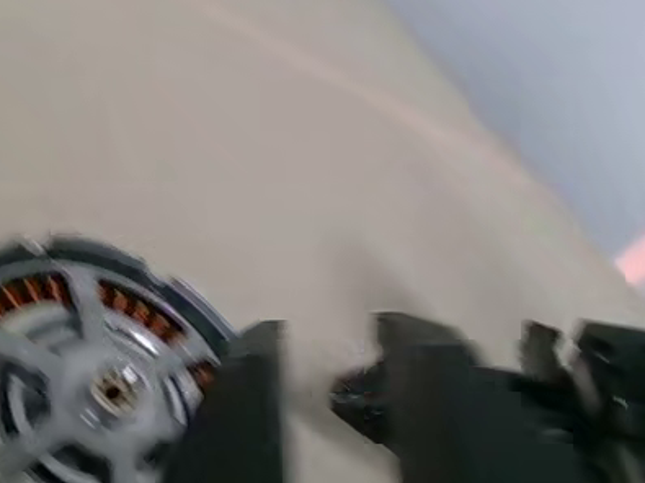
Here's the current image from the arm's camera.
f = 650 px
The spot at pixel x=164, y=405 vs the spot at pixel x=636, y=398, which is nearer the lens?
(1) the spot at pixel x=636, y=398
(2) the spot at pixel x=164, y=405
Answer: 2
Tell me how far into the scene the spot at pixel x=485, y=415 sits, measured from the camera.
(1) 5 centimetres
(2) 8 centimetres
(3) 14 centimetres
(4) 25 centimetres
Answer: 2
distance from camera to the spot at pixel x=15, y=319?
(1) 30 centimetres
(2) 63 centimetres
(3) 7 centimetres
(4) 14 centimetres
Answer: 4
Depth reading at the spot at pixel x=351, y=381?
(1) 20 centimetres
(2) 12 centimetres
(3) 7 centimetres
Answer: 1
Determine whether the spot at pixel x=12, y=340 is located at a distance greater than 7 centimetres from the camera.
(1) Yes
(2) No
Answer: 1
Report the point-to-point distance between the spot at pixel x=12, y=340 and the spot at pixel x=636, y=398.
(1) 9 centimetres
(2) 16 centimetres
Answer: 2
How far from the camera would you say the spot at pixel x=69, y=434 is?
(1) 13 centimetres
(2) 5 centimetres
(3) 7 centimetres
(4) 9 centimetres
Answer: 1
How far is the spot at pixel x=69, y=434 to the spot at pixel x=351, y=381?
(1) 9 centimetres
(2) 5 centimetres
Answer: 1
